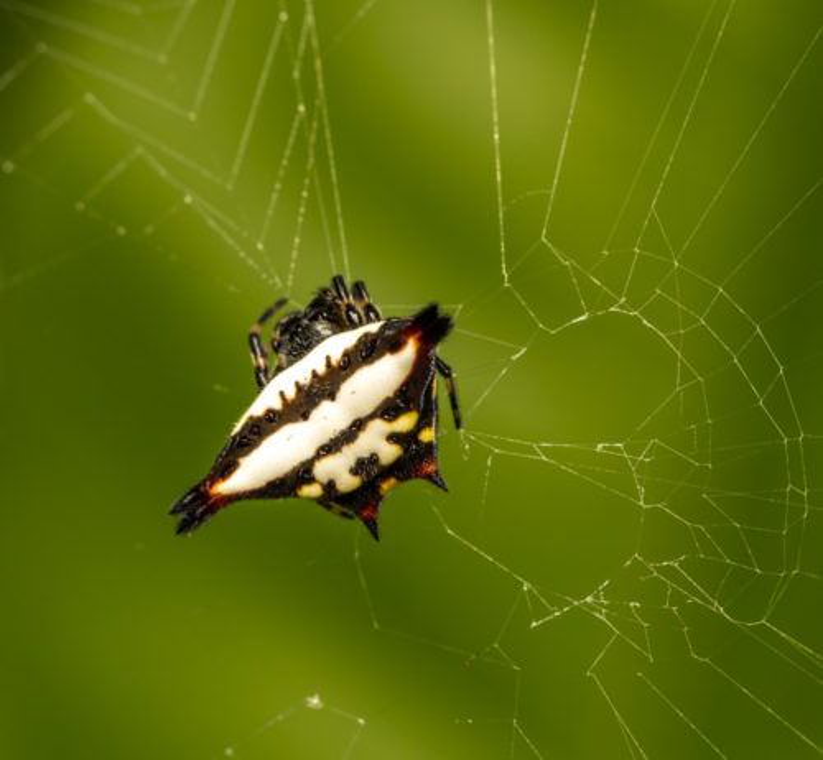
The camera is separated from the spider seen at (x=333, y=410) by 4.3 cm.
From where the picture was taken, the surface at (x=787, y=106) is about 4.8 cm away.
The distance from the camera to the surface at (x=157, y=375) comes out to 5.6 cm.
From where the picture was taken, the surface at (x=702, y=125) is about 5.0 cm away.
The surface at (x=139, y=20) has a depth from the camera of 5.6 cm.
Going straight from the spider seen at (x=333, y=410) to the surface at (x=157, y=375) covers 1.6 cm.
